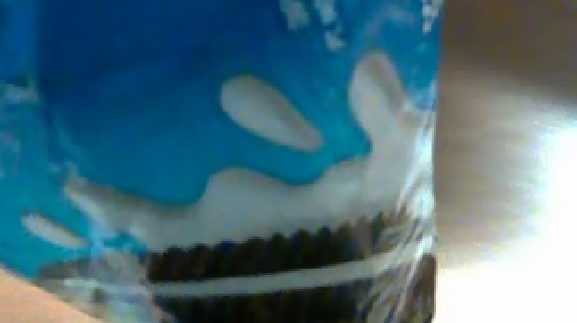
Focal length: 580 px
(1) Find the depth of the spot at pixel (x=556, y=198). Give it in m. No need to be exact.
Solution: 0.08 m.
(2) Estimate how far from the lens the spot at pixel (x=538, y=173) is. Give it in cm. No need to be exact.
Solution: 8 cm.
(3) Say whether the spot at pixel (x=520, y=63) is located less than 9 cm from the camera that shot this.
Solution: Yep.
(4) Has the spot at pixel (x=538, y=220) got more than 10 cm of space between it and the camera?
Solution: Nope.
